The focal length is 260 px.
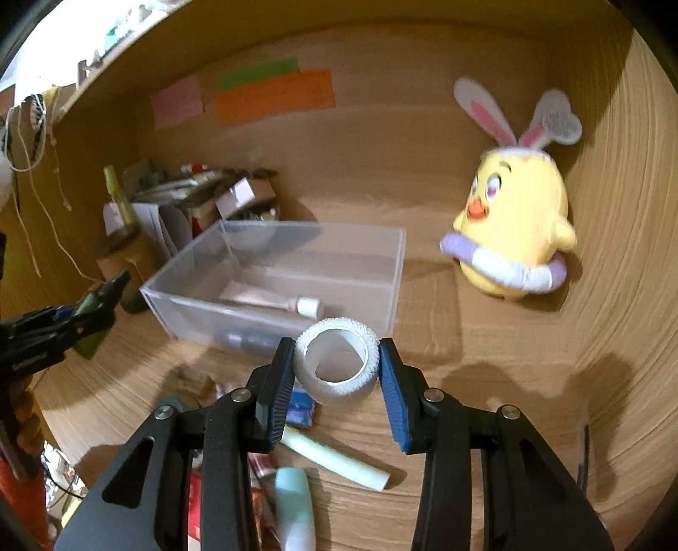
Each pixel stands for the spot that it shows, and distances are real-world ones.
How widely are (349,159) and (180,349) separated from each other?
13.63 inches

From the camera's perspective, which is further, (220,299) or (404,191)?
(404,191)

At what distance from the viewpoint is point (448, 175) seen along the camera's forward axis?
334 mm

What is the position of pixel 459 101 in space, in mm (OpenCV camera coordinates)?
(165, -239, 257)

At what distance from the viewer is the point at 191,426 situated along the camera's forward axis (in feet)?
0.208

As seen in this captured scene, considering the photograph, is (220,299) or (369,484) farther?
(220,299)

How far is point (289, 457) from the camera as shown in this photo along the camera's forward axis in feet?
0.550

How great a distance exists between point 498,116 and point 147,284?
0.455 meters

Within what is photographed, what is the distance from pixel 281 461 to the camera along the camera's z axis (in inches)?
6.49

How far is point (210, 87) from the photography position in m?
0.322

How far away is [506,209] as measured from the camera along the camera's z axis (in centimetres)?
21.2

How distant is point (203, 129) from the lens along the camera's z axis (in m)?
0.375

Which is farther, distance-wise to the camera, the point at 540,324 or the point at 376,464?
the point at 540,324

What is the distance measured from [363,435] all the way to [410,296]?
176 mm

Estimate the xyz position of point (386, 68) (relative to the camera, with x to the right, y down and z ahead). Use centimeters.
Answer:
(7.0, -29.0, 26.2)

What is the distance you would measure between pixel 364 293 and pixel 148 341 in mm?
289

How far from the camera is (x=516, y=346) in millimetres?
222

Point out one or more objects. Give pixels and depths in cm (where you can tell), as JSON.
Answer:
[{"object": "worktop", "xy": [466, 382], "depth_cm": 20.3}, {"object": "small blue packet", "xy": [301, 409], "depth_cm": 19.4}, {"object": "yellow chick plush", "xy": [513, 237], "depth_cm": 21.0}, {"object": "clear plastic bin", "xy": [271, 271]}, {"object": "pale green stick", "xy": [339, 460], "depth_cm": 15.1}, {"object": "white-capped tube", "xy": [276, 303], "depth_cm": 28.9}]
